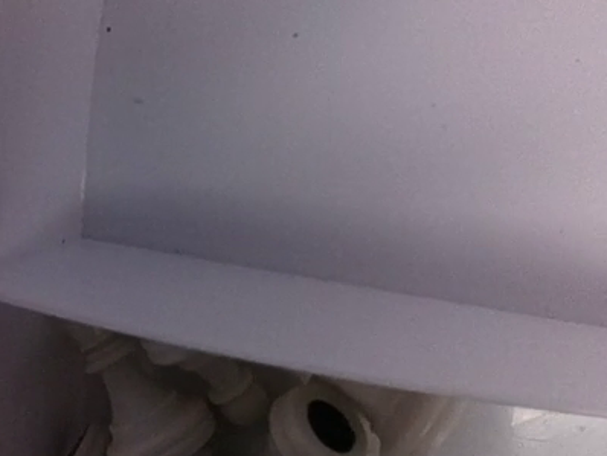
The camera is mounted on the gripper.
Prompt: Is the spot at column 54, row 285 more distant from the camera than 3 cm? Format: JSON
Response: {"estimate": true}

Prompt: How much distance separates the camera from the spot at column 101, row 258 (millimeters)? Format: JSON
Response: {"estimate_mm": 81}

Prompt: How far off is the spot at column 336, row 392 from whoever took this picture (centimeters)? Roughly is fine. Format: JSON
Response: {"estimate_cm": 8}

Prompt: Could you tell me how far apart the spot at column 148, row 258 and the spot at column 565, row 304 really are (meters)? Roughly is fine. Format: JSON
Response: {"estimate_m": 0.07}

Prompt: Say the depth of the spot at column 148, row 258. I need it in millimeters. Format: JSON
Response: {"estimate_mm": 85}

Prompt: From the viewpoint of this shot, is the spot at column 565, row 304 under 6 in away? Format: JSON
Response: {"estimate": true}

